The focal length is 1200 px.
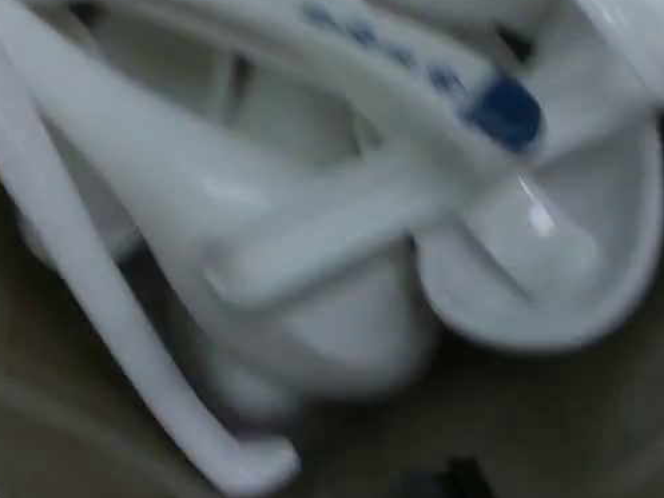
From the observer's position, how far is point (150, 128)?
174 mm

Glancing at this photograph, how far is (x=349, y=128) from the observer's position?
186 millimetres

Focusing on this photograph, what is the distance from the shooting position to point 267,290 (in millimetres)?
173

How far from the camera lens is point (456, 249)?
181 mm

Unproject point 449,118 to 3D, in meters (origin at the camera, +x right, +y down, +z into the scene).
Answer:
(0.016, -0.018, 0.169)

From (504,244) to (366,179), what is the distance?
23 mm

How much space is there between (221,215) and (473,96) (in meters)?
0.040

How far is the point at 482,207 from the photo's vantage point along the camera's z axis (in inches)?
6.99

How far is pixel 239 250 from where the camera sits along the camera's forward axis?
0.172m

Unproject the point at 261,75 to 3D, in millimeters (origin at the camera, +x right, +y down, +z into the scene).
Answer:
(-11, -27, 188)

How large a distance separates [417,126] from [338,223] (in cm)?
1.8

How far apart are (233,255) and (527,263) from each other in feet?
0.142

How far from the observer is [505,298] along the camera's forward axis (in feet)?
0.586

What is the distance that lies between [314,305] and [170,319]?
2.7 centimetres

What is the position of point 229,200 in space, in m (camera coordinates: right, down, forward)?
(-0.015, -0.007, 0.175)

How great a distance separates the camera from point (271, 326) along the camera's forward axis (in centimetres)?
18.4

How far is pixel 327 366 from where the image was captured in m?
0.189
